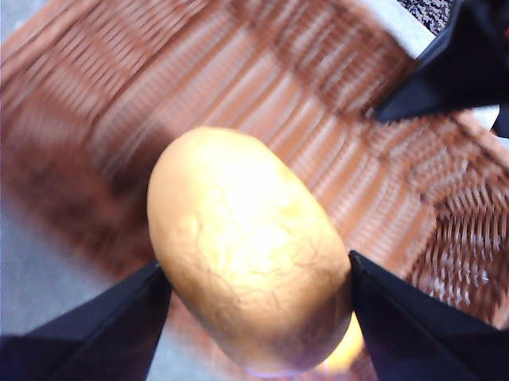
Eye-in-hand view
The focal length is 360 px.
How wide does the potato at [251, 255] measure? The potato at [251, 255] is approximately 4.9cm in width.
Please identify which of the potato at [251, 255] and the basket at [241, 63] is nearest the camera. Of the basket at [241, 63] and the potato at [251, 255], the one nearer the lens is the potato.
